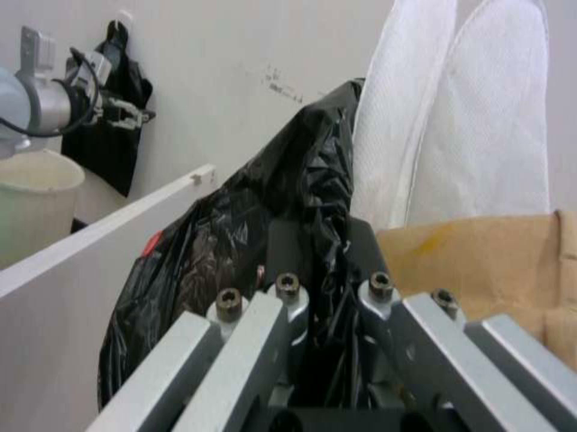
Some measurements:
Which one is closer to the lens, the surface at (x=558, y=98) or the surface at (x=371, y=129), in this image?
Closer: the surface at (x=371, y=129)
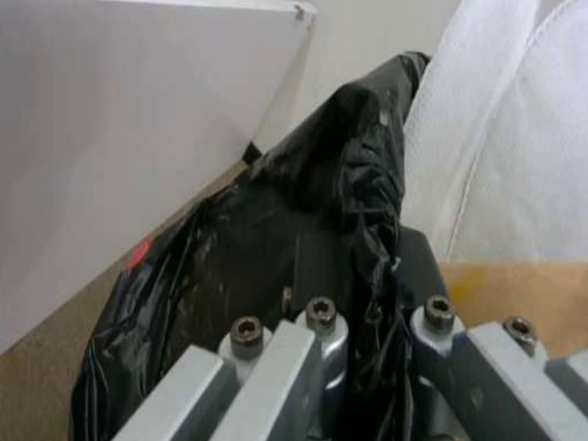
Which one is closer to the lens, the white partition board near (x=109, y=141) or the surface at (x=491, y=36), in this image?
Closer: the surface at (x=491, y=36)
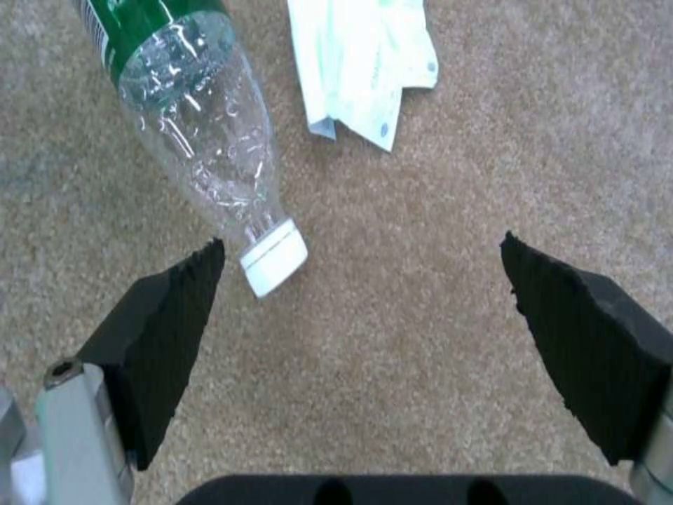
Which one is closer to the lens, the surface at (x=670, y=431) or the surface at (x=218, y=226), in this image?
Closer: the surface at (x=670, y=431)
